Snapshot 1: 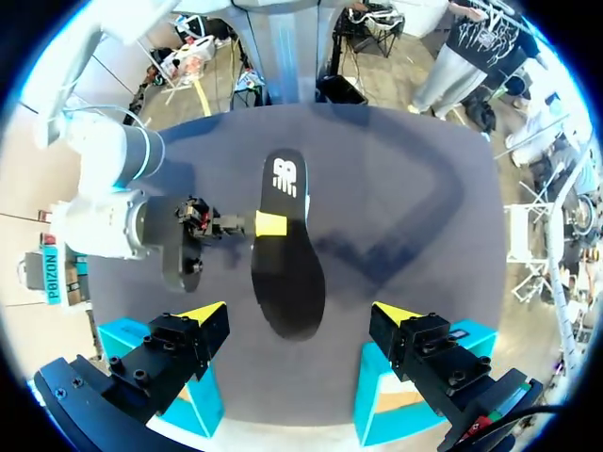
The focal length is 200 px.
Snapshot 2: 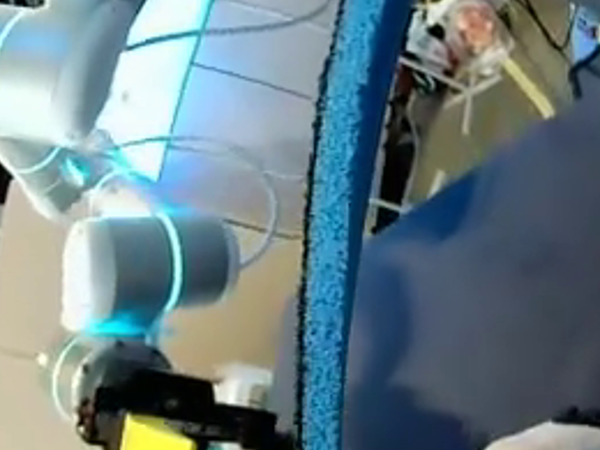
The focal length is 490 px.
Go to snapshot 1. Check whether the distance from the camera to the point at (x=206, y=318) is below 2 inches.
No

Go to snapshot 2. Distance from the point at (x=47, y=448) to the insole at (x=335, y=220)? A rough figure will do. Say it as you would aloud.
Ninety-seven inches

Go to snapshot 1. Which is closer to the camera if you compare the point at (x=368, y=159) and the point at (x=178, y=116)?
The point at (x=368, y=159)

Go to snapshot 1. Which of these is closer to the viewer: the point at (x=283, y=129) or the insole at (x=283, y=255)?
The insole at (x=283, y=255)

